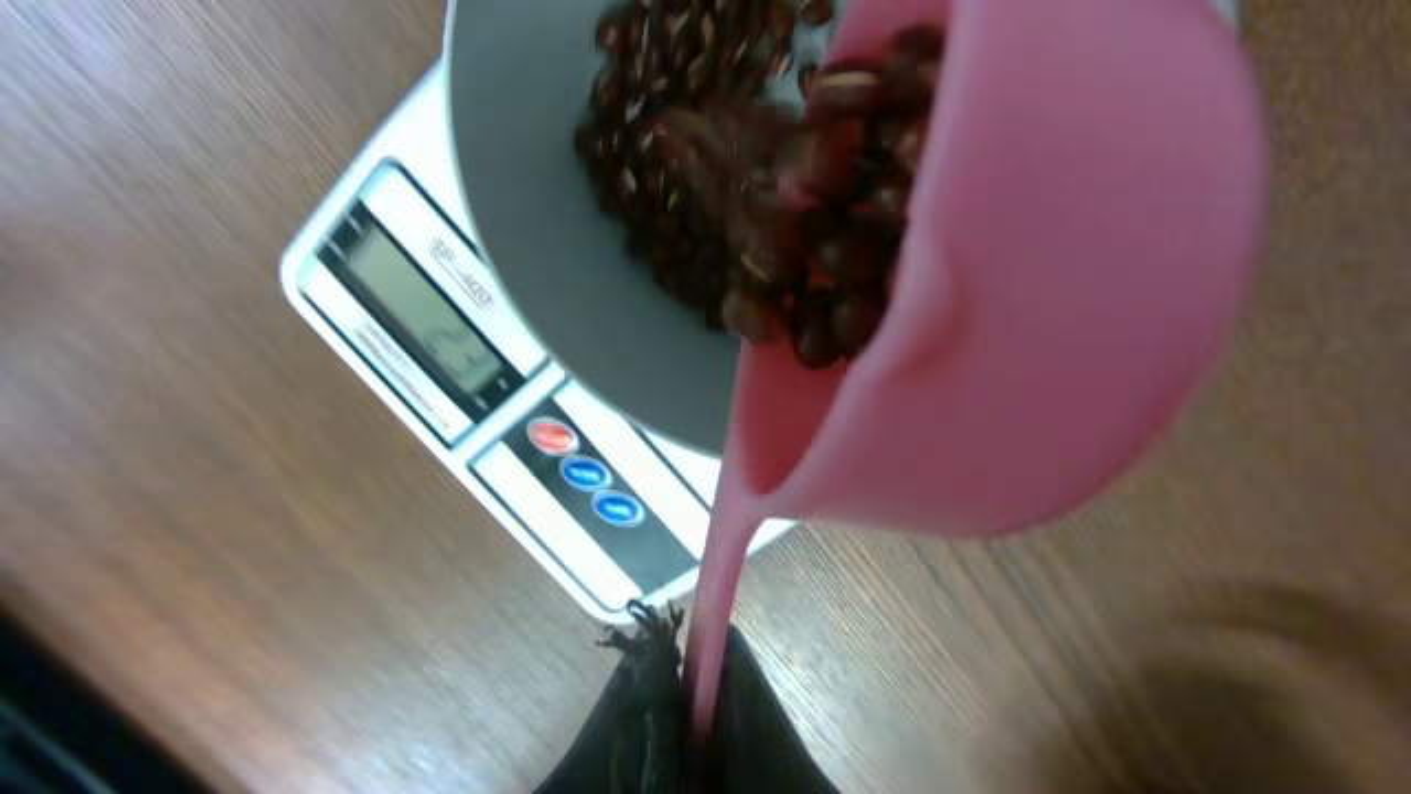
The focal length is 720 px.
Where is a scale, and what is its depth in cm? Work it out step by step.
Location: (600, 492)
Edge pixels: (351, 163), (660, 603)
Apparent span = sqrt((660 - 351)^2 + (603 - 163)^2) = 538 px
Real span: about 15.5 cm
Depth = focal length * real span / apparent span = 720 * 15.5 / 538 = 20.7 cm
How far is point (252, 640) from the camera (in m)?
0.278
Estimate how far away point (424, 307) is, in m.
0.202
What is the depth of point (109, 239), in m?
0.229
